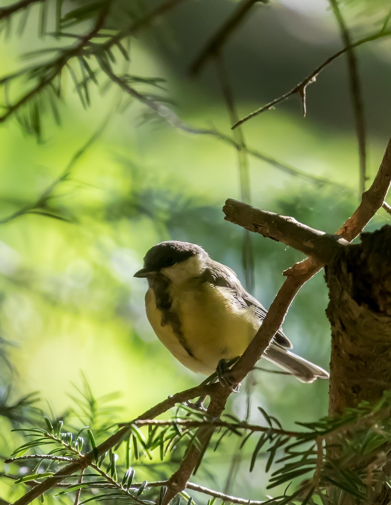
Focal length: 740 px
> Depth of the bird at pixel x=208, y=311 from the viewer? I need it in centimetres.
roughly 39.6 cm
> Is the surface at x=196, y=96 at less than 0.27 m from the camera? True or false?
false
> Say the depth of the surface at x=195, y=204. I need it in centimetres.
roughly 55.4 cm
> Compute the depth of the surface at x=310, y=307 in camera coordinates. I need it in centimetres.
roughly 52.9 cm
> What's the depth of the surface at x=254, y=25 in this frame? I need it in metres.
roughly 0.550 m
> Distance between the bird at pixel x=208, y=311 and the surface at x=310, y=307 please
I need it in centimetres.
roughly 15.2 cm
